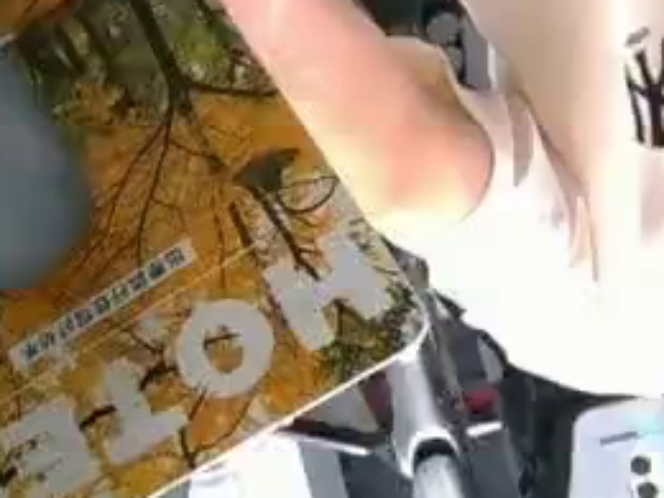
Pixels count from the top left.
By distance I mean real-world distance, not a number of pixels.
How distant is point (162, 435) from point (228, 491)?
277.3 inches

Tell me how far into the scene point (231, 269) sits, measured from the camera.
4.5 inches

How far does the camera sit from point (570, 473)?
72.6 inches

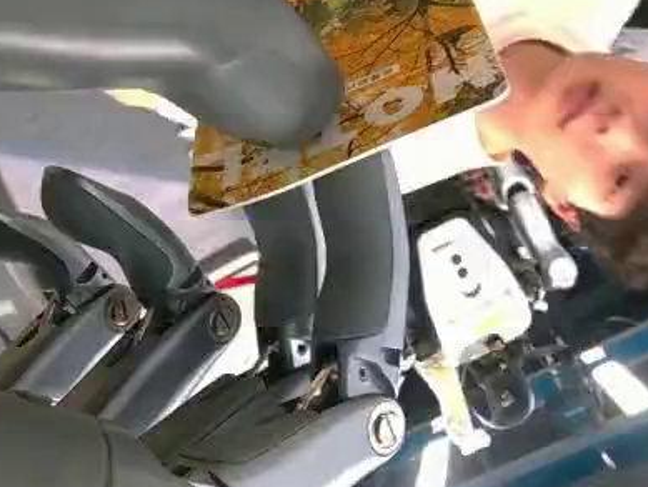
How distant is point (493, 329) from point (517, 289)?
5.0 inches

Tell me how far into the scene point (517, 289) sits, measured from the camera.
77.4 inches

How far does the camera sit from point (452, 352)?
77.8 inches

